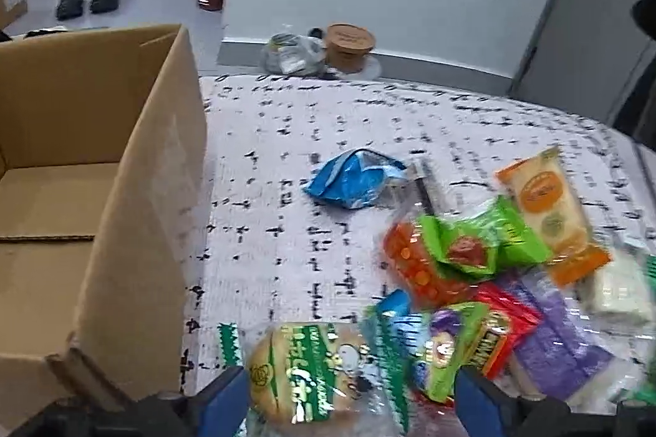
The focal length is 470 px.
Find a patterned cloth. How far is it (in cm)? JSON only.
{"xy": [279, 256], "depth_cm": 25.3}
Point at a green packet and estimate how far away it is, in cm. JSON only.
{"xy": [487, 242], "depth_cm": 21.3}
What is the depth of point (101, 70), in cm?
23.1
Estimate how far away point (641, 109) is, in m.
0.502
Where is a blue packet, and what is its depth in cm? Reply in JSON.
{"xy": [355, 177], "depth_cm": 26.6}
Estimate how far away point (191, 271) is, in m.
0.238
